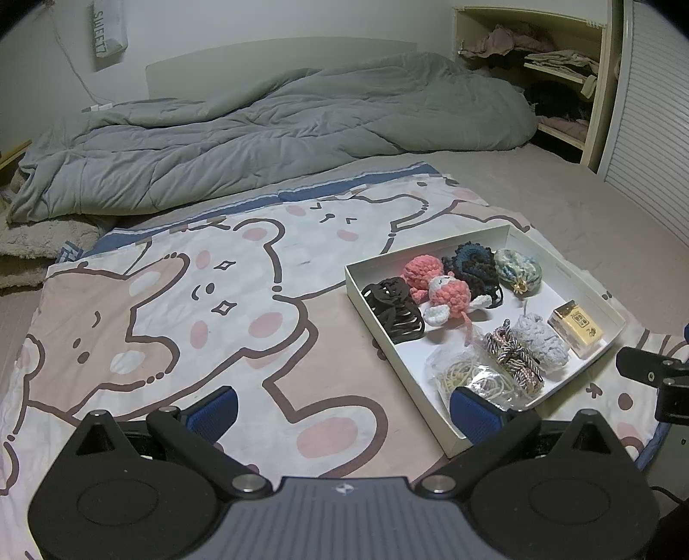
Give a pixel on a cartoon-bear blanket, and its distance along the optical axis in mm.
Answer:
[172, 302], 453 mm

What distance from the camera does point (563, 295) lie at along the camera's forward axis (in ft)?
1.398

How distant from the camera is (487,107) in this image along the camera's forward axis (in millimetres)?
927

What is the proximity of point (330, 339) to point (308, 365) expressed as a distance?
0.153 ft

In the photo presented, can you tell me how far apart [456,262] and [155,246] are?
54.4 centimetres

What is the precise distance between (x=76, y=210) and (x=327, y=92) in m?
0.871

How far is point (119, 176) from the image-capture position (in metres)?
0.583

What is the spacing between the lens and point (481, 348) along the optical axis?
0.342 m

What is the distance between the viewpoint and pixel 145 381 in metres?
0.353

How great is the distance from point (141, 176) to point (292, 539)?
2.744 feet

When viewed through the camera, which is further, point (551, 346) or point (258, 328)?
point (258, 328)

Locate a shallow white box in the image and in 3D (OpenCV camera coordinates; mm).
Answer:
(358,295), at (17, -25, 396)

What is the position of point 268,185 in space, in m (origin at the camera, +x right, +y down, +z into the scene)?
(-0.191, -0.332, 0.759)

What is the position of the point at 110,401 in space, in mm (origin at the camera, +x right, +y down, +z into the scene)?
(-302, 111, 327)

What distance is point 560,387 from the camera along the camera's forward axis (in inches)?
12.41

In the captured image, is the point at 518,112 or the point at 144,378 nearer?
the point at 144,378

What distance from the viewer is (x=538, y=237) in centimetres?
51.5

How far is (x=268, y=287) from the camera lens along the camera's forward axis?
1.537ft

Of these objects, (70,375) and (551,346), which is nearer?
(551,346)
